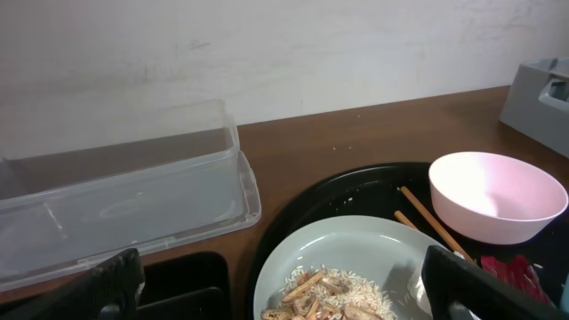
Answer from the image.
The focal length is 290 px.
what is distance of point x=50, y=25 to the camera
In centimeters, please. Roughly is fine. It's roughly 49 centimeters from the lens.
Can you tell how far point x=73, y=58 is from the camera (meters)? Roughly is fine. Roughly 0.53 meters.
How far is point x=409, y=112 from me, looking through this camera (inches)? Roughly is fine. Roughly 24 inches.
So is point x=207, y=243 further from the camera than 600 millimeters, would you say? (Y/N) N
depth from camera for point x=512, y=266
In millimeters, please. I'd say 270 millimeters.
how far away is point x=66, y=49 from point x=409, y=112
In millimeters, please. That's roughly 675 millimeters.
